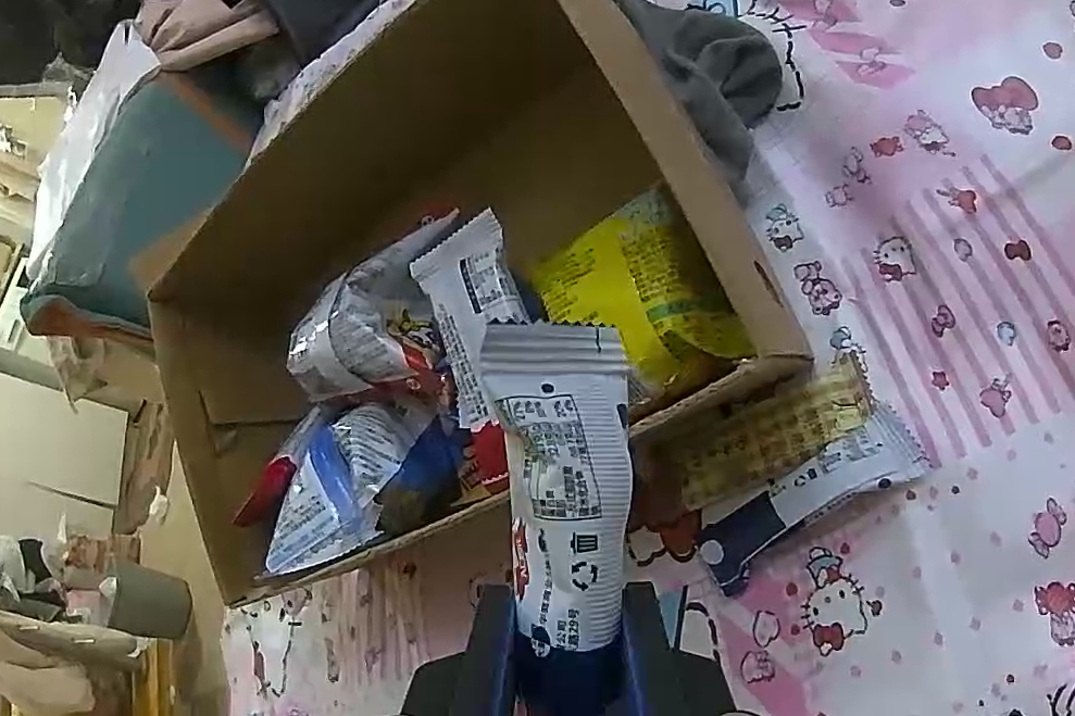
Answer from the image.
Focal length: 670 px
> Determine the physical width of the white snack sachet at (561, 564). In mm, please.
20 mm
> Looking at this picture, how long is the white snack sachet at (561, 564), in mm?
55 mm
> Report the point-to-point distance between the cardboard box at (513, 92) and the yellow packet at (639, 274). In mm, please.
131 mm
